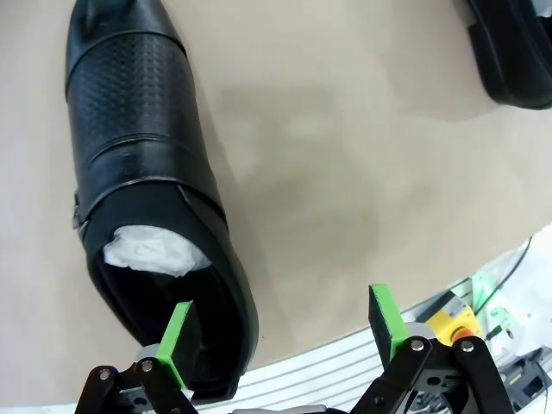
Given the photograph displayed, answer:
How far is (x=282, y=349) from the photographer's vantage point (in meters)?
0.25

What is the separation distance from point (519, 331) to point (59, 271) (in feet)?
2.01

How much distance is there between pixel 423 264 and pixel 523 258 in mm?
317

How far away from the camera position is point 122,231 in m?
0.13

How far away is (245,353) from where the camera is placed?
0.489 feet

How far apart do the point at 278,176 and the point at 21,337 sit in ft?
1.00

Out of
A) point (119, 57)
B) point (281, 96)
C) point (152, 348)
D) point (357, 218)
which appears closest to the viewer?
point (152, 348)

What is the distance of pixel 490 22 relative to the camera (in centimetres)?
16.6

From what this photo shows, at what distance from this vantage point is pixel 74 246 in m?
0.21

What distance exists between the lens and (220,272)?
0.445ft

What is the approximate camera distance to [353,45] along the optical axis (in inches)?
7.77

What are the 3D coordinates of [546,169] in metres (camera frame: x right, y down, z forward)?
(0.291, -0.046, 0.247)

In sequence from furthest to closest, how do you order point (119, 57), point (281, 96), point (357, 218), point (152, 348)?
point (357, 218)
point (281, 96)
point (119, 57)
point (152, 348)

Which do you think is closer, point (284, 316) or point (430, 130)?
point (430, 130)

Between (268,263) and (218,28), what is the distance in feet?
0.57

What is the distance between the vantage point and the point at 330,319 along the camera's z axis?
0.25 m

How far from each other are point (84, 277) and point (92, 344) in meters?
0.07

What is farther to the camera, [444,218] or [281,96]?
[444,218]

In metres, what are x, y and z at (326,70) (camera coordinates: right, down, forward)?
(0.034, -0.098, 0.200)

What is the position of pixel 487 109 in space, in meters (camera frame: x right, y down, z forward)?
(0.185, -0.090, 0.221)

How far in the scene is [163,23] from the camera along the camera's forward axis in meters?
0.15

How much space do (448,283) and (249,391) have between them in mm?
342

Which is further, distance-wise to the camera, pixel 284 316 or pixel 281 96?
pixel 284 316
